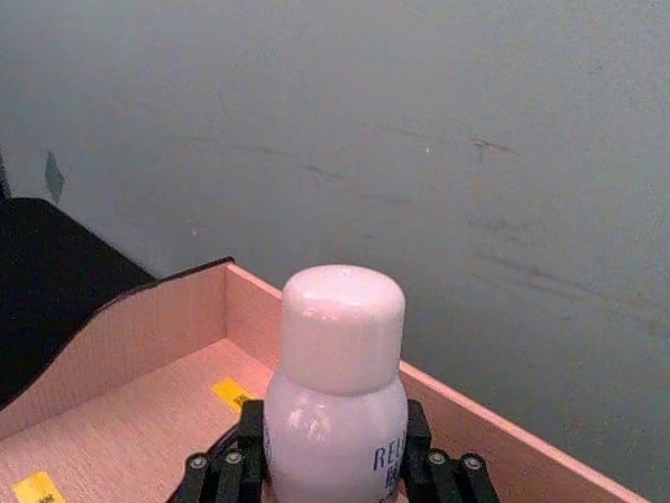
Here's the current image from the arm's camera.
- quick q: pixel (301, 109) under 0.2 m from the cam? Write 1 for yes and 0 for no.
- 0
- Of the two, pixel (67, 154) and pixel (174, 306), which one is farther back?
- pixel (67, 154)
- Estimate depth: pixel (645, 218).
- 0.242 m
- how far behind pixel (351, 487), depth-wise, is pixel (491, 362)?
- 0.188 m
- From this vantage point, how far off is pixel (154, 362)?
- 0.300 m
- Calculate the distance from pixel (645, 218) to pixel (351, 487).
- 0.192 m
